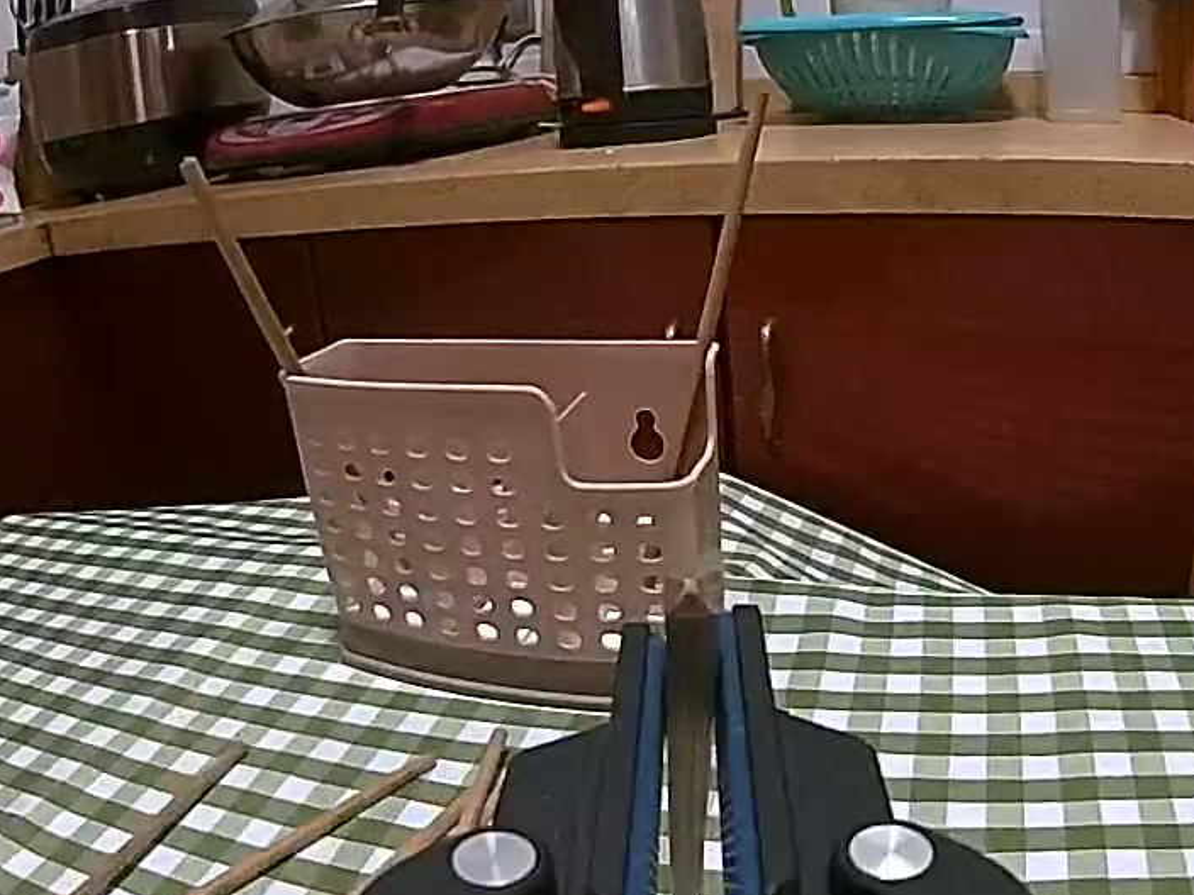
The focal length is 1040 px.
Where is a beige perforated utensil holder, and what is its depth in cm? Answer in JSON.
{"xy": [502, 504], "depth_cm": 41.0}
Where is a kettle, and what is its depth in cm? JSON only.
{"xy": [624, 21], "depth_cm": 87.5}
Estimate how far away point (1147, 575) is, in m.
0.735
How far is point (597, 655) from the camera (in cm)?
42.7
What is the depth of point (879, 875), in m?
0.069
